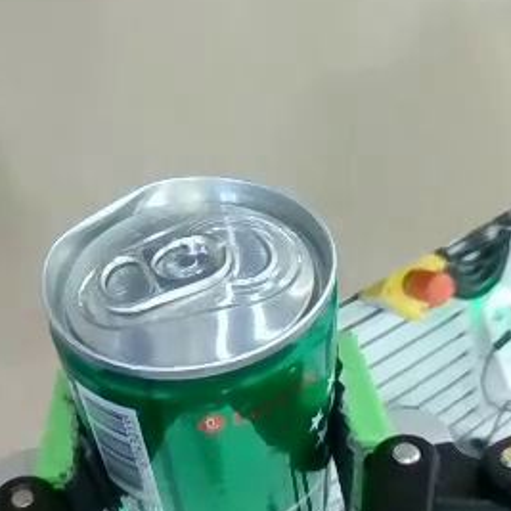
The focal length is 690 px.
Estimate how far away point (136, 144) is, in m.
0.496
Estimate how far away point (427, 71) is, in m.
0.600
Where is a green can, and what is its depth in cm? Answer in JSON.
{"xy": [188, 295], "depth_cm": 12.1}
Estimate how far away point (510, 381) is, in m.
0.847
